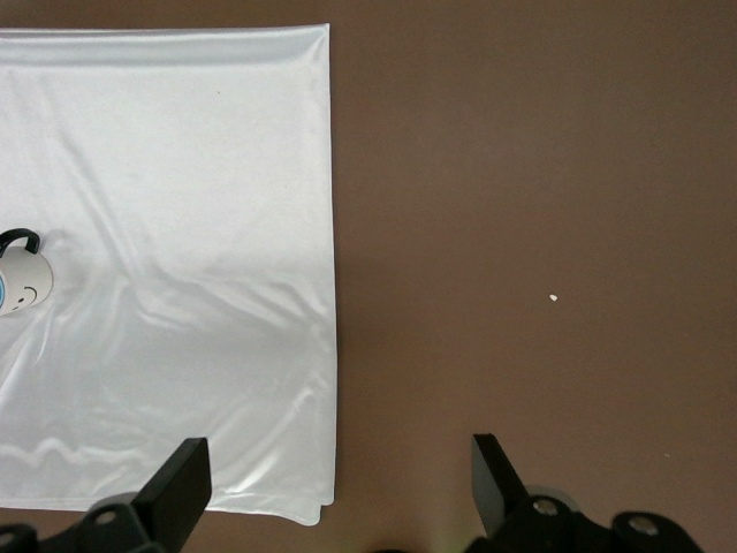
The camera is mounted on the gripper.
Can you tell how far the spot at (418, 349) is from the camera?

64.1 centimeters

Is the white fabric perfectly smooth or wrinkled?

The white fabric is wrinkled.

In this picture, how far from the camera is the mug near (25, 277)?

60.7 centimeters

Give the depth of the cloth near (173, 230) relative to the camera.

62.3 centimeters

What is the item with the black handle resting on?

It is resting on the white cloth.

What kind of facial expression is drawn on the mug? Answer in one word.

Smile

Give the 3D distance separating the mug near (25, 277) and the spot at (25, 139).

18.8 centimeters

